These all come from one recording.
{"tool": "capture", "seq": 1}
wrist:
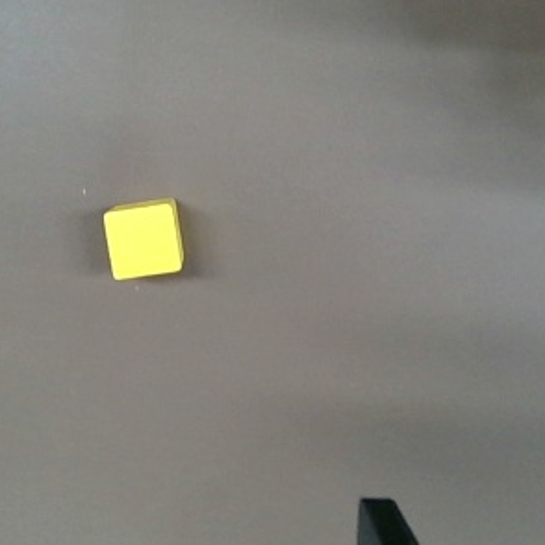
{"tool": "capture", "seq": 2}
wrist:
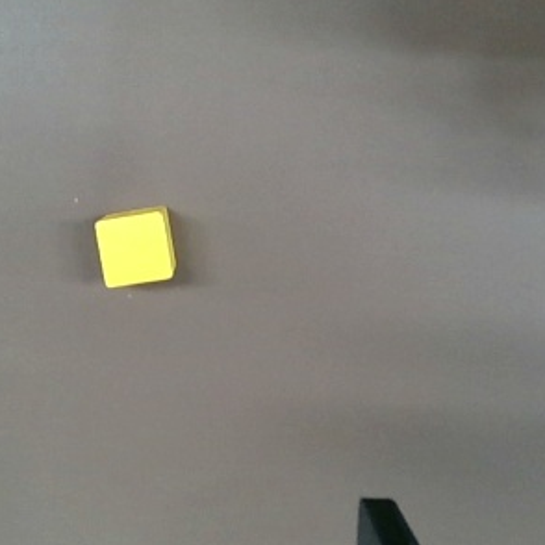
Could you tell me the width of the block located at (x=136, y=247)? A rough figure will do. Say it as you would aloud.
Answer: Fifty-six millimetres
